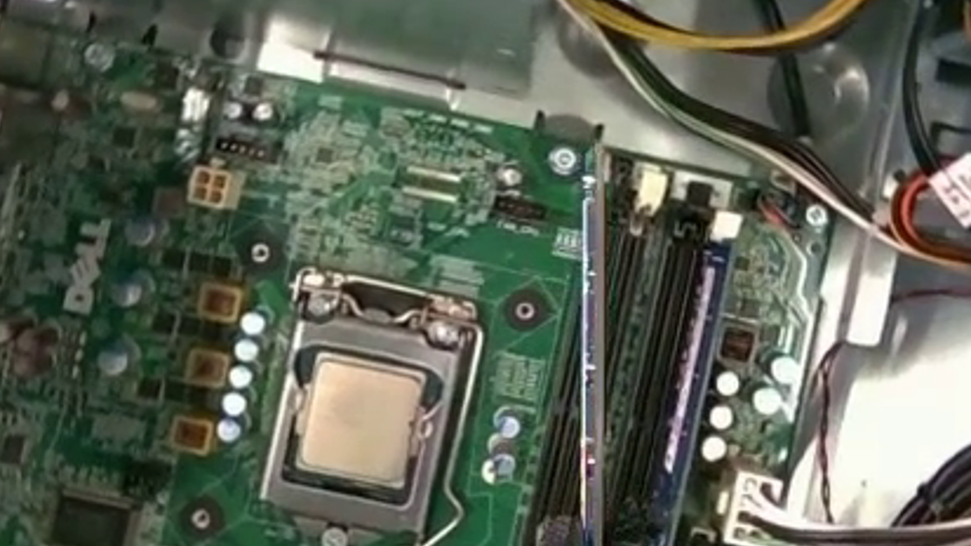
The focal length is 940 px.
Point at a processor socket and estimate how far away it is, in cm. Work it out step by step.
Position in the image: (377, 394)
Edges: (347, 527), (393, 285)
Size in the image = √((393 - 347)² + (527 - 285)²) = 246 px
True size ≈ 6.7 cm
Distance from the camera = focal length · true size / size in the image = 940 · 6.7 / 246 = 25.6 cm
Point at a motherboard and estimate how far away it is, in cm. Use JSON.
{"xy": [255, 351], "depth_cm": 25.0}
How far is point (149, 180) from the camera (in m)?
0.258
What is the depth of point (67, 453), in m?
0.256
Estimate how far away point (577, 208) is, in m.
0.260
